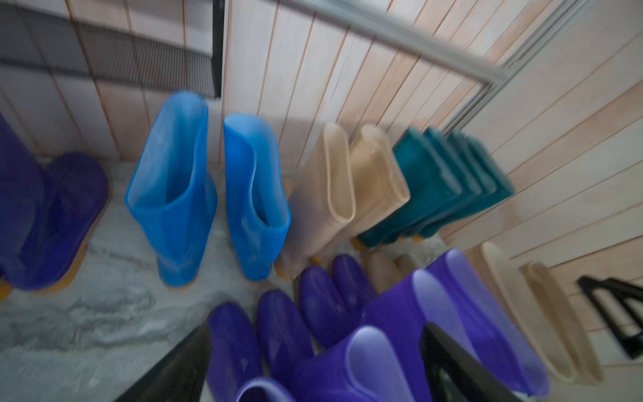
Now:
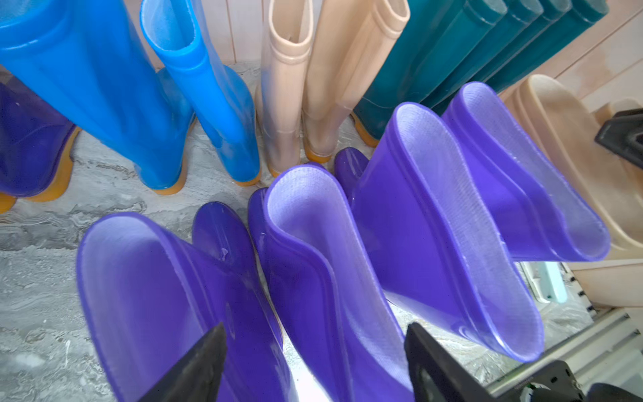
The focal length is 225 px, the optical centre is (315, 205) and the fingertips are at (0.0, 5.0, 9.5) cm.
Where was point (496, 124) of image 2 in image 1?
[470, 282]
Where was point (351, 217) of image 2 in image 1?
[398, 365]
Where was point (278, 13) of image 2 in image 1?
[334, 197]
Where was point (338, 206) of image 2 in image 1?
[392, 361]
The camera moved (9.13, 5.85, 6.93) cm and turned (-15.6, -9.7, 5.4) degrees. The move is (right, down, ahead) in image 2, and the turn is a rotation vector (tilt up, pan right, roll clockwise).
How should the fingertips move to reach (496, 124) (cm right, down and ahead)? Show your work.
In image 1: (470, 282)
Lens distortion: small, but non-square pixels can throw off triangulation
Estimated depth ≈ 18.7 cm
Right of the camera ≈ 15.1 cm
Down from the camera ≈ -6.3 cm
From the fingertips = (right, down, depth) - fingertips = (15.1, -6.3, 18.7) - (0.0, 5.0, 9.5) = (15.1, -11.3, 9.2) cm
Between the fingers? no
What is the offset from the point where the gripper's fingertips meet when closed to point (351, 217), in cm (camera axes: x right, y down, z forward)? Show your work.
In image 1: (398, 365)
Lens distortion: small
With the camera's turn undone = (398, 365) rotated by (15.6, 9.7, -5.4) degrees = (441, 285)
Disparity in x = 441 - 351 = 90 px
Pixels from centre = 441 - 315 = 126 px
Depth = (focal length × move right - pixels from centre × move ahead) / disparity = (225 × 9.13 - 126 × 6.93) / 90 = (2054.25 - 873.18) / 90 = 1181.07 / 90 = 13.1 cm
Right of the camera = (x - centre x) × depth / focal length = (351 - 315) × 13.1 / 225 = 2.1 cm
Down from the camera = (y - centre y) × depth / focal length = (217 - 205) × 13.1 / 225 = 0.7 cm
From the fingertips = (right, down, depth) - fingertips = (2.1, 0.7, 13.1) - (0.0, 5.0, 9.5) = (2.1, -4.3, 3.6) cm
Between the fingers? no
